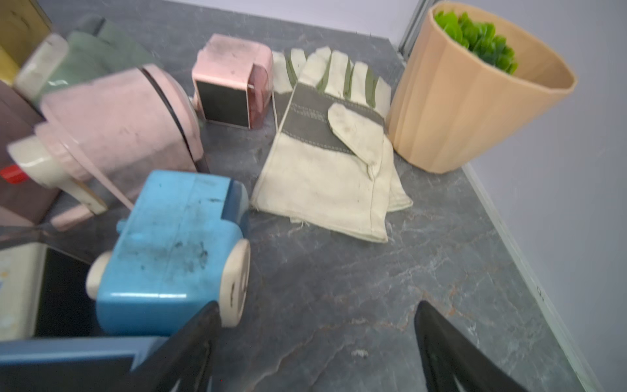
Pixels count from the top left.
jaws-to-blue sharpener at pixel <176, 244> translation ... 7.2 cm to the left, 1.4 cm up and 2.7 cm forward
gripper lateral delta to the tan plant pot at pixel <458, 112> ... 12.6 cm to the right
the tan plant pot at pixel <458, 112> distance along gripper axis ... 14.2 cm
Vertical direction from the gripper's centerline to the tan plant pot at pixel <458, 112> in wrist view ... Up
